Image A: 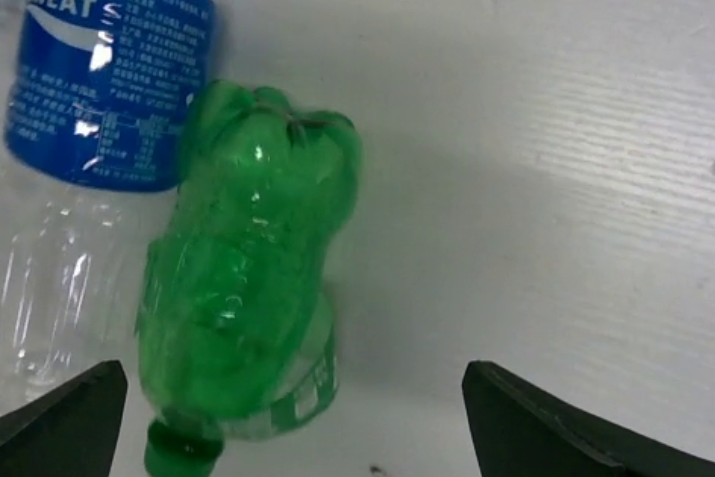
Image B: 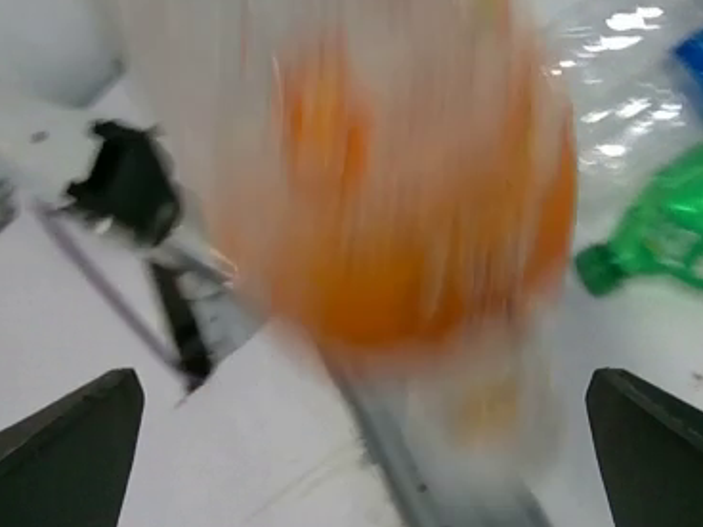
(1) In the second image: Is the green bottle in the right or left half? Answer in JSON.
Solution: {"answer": "right"}
